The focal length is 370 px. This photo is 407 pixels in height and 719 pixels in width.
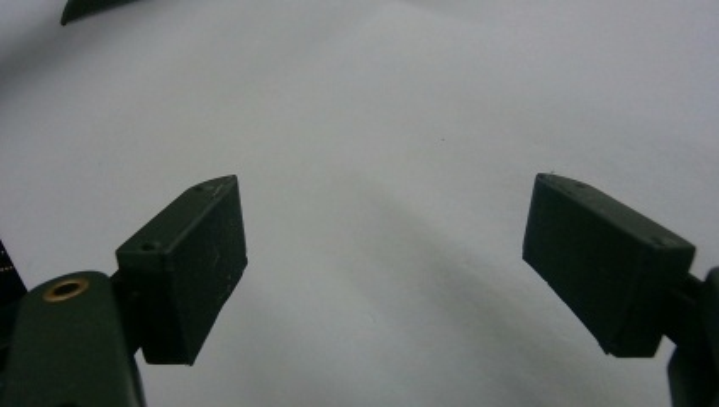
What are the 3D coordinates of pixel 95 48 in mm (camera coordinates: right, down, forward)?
(-218, -130, 304)

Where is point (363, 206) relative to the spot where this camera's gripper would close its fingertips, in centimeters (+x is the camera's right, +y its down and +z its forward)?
(-0.6, -0.8, 5.5)

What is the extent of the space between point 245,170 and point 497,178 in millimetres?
126

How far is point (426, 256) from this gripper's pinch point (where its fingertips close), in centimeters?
4.2

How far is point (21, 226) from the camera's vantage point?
0.714 ft

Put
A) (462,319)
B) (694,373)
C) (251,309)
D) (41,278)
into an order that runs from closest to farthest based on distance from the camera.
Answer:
(694,373), (462,319), (251,309), (41,278)

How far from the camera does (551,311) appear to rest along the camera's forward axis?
0.127 metres

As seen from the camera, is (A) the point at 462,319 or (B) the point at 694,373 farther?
(A) the point at 462,319

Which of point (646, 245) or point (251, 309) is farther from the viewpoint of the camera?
point (251, 309)

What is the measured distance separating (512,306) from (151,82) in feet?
0.878

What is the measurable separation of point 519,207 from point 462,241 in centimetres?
2.7

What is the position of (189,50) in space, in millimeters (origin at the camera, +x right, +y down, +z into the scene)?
(-123, -113, 267)

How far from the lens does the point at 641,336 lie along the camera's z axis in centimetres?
7.1

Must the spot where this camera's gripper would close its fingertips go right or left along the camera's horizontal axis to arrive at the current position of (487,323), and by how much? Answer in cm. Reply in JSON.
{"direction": "right", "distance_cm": 3.7}

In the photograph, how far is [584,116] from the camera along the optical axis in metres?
0.162

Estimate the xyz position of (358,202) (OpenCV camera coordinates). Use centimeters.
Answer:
(0.0, -0.1, 16.9)

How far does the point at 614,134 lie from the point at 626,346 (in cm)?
11.3

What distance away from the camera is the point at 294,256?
0.534ft

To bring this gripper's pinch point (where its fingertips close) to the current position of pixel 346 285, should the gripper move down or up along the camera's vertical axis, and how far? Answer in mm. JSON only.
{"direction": "down", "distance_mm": 25}

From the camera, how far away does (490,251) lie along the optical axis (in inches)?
5.62

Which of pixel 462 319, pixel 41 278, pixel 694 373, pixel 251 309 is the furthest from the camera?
pixel 41 278

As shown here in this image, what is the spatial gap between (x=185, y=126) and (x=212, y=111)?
19 millimetres

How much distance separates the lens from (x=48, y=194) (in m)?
0.227

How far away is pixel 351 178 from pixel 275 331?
0.248 ft

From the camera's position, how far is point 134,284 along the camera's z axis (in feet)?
0.224

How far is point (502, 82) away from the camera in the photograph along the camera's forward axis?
182mm

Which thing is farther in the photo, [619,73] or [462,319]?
[619,73]
